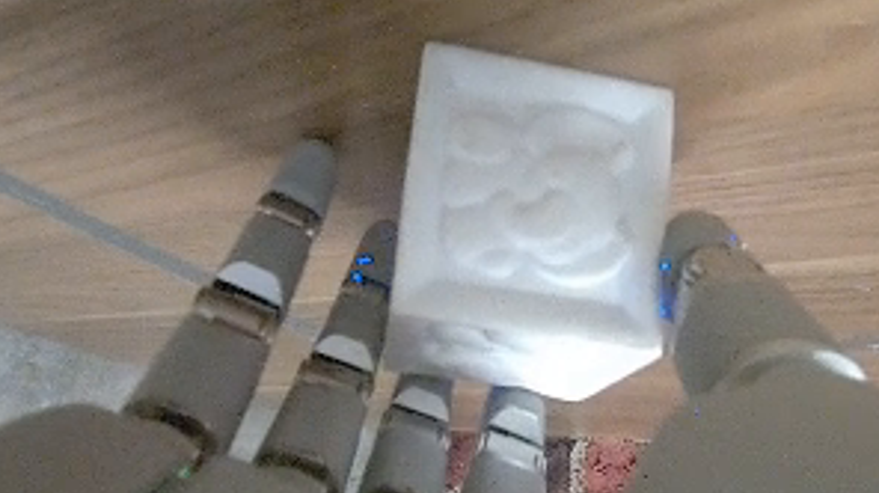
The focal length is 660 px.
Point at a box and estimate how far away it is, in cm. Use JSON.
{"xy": [530, 215], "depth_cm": 11.8}
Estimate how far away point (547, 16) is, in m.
0.121
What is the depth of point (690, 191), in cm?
17.5
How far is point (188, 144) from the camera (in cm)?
18.1
